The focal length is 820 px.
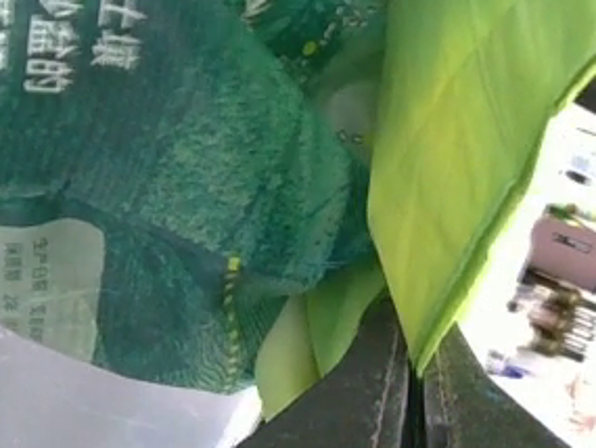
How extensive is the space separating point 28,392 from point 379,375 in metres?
0.282

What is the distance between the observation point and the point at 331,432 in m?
0.085

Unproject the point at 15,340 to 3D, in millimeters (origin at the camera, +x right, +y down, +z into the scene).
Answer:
(-105, 44, 329)

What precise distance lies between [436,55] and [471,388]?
4.9 centimetres

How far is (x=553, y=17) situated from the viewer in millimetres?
100

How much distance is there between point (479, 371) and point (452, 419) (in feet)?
0.055

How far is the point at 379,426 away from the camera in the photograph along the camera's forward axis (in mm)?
87

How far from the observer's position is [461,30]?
0.115 m

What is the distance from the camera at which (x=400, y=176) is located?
11.9 cm

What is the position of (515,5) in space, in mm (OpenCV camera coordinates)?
(29, -29, 106)

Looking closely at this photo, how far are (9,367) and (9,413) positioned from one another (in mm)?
25

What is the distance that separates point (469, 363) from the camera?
0.106 m

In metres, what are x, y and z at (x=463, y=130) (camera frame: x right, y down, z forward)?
(0.022, -0.013, 0.109)

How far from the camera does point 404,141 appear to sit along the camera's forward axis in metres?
0.120

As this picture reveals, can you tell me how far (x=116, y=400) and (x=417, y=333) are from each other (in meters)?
0.357

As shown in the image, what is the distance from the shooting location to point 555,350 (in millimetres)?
2384

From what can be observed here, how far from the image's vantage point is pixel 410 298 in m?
0.113
